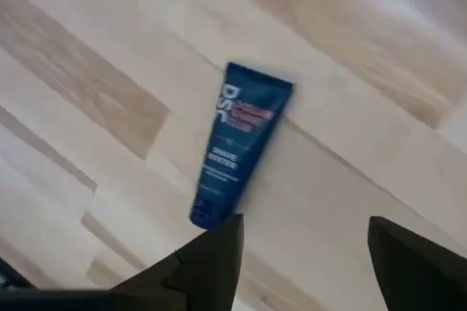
1. Would lining up on the dark navy blue small tube mean heading right? Answer yes or no.
No.
2. What is the remaining forward travel for the fingers to reach the dark navy blue small tube, in millimetres?
About 99 millimeters.
3. From the wrist camera's point of view, how high or low is the dark navy blue small tube relative to the gripper's aim, in millimetres?
Up: 33 millimeters.
